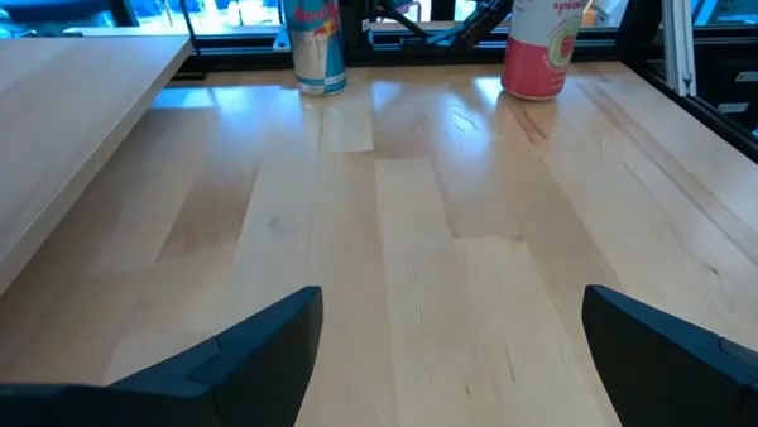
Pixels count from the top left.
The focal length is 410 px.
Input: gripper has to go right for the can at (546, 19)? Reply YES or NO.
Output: YES
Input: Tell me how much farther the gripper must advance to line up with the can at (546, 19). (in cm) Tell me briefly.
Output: The axial distance from the jaws to the can at (546, 19) is 31.4cm.
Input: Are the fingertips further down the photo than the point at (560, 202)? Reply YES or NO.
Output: YES.
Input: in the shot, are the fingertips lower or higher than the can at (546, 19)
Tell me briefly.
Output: In the shot, the fingertips appear lower than the can at (546, 19).
